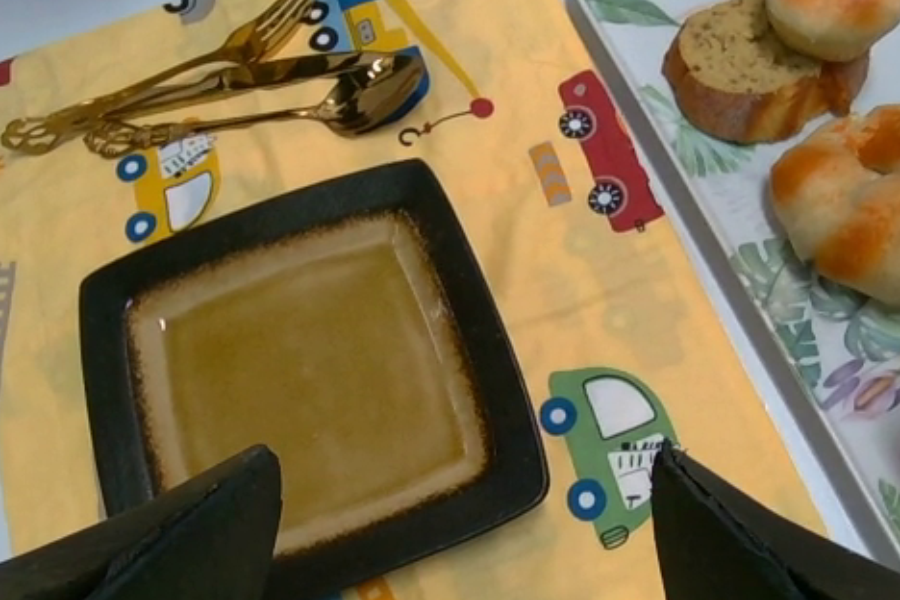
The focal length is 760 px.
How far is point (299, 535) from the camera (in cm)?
34.5
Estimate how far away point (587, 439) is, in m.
0.359
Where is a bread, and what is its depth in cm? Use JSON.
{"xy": [747, 91], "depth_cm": 38.1}
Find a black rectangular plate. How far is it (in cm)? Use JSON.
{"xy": [510, 485], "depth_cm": 33.1}
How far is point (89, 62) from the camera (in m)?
0.459
